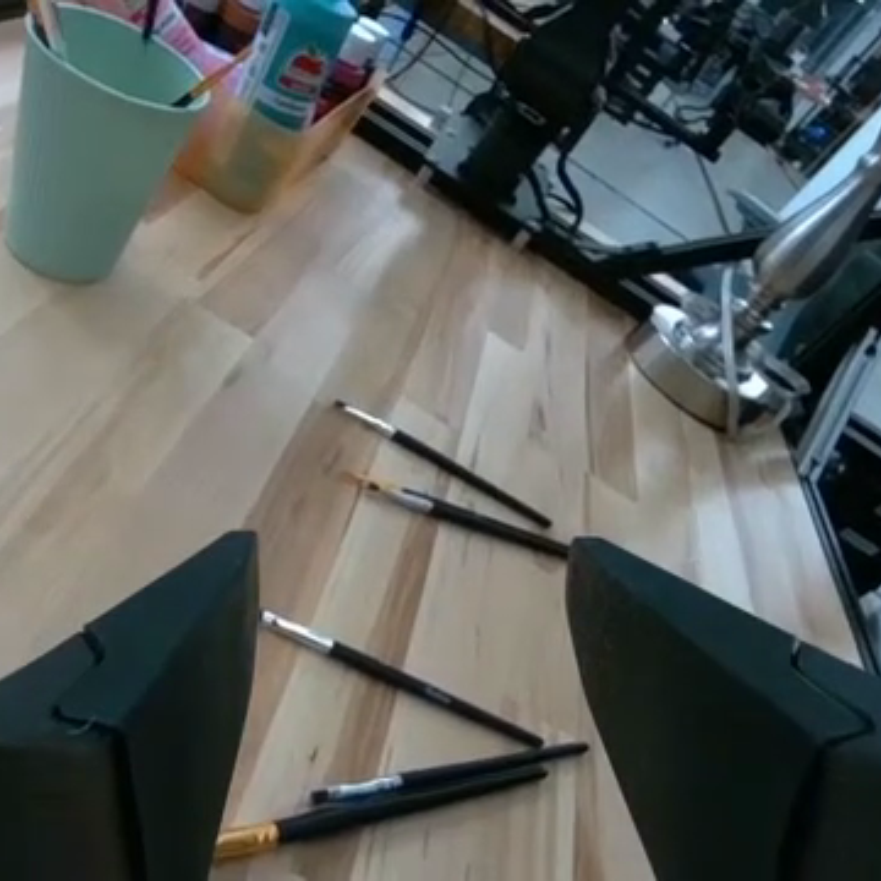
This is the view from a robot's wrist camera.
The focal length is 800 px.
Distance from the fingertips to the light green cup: 0.291 metres.
